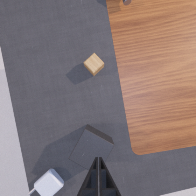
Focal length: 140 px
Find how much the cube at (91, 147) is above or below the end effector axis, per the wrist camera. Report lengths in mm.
6 mm up
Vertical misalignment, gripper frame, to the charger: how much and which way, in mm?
59 mm down
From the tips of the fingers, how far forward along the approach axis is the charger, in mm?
65 mm
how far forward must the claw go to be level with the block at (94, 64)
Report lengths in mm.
64 mm
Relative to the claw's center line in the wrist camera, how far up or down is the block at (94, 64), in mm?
125 mm up
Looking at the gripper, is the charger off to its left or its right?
Left
